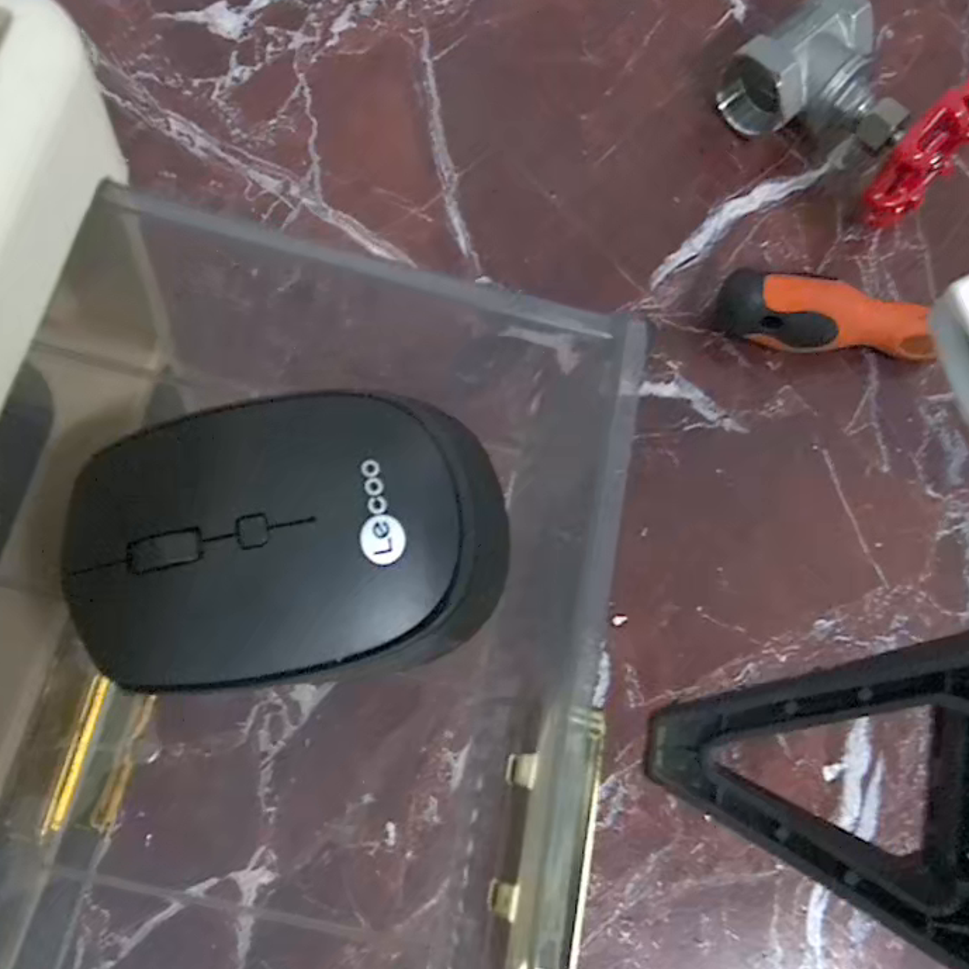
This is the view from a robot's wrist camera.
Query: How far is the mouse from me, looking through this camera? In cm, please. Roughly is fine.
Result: 19 centimetres or so.
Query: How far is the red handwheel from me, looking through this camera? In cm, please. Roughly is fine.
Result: 38 centimetres or so.
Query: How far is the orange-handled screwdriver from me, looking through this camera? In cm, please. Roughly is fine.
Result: 40 centimetres or so.
